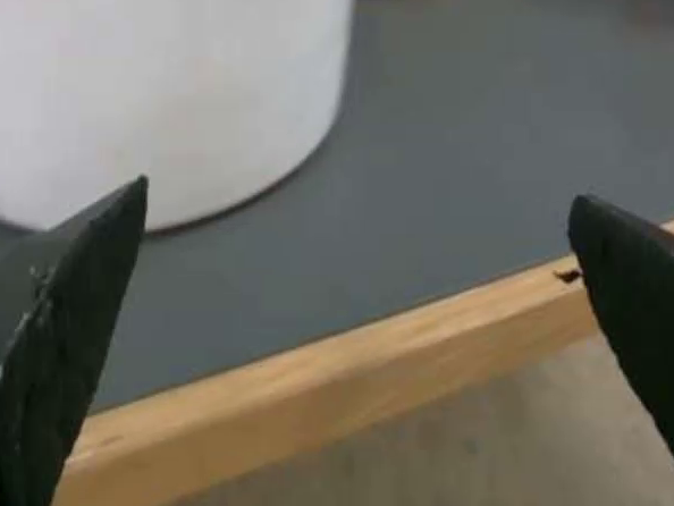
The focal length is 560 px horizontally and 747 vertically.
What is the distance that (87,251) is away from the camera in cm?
9.8

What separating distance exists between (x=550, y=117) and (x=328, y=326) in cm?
16.0

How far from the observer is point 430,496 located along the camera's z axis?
995 mm

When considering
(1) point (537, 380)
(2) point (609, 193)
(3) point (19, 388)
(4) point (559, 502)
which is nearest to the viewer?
(3) point (19, 388)

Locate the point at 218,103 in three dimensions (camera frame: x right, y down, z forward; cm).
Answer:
(-4.0, -3.8, 18.5)

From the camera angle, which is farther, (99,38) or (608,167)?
(608,167)

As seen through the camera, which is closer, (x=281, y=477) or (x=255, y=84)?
(x=255, y=84)

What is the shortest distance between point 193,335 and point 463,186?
122 millimetres

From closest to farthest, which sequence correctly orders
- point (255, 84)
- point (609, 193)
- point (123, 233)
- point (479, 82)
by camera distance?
1. point (123, 233)
2. point (255, 84)
3. point (609, 193)
4. point (479, 82)

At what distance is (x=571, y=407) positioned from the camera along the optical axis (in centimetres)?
112.6

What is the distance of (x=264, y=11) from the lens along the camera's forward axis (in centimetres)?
17.7

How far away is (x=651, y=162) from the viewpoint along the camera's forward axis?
248 mm

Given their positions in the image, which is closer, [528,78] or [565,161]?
[565,161]

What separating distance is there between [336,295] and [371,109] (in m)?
0.111

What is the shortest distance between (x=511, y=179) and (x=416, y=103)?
2.63 inches

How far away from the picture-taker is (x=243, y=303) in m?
0.189

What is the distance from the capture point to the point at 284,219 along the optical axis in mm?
220

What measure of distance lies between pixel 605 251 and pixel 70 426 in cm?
10.4

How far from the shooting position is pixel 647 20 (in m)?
0.363

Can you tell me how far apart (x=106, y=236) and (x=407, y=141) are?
17.7 cm

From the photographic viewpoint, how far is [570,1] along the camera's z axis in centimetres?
38.9

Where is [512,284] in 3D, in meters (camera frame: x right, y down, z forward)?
(0.062, 0.008, 0.198)

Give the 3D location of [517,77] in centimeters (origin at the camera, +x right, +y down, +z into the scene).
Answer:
(10.0, -7.3, 30.7)
